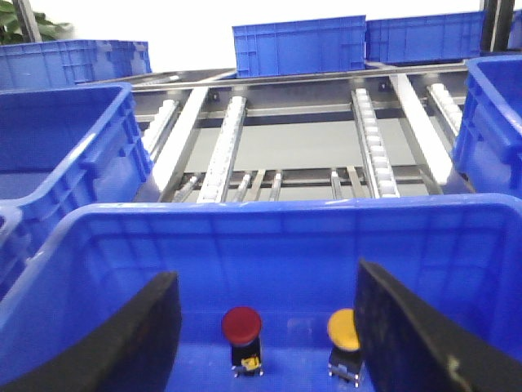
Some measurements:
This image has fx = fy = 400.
If a caption for this image read 'the orange-yellow round-capped button at pixel 341,327 is on the left, the glossy red round-capped button at pixel 241,322 is on the right', would the caption contain an error? Answer: yes
If a push sent the orange-yellow round-capped button at pixel 341,327 sliding away from the glossy red round-capped button at pixel 241,322, which direction would it head from the camera's viewpoint, left or right? Answer: right
